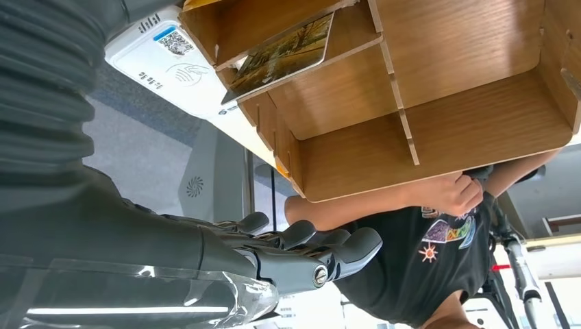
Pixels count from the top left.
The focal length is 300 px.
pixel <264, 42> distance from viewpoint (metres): 0.145
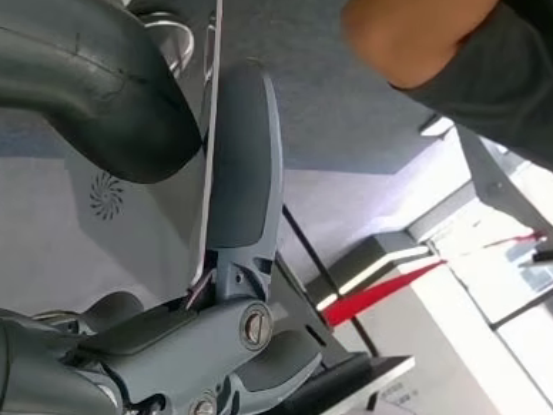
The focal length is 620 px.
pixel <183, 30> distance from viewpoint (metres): 1.580
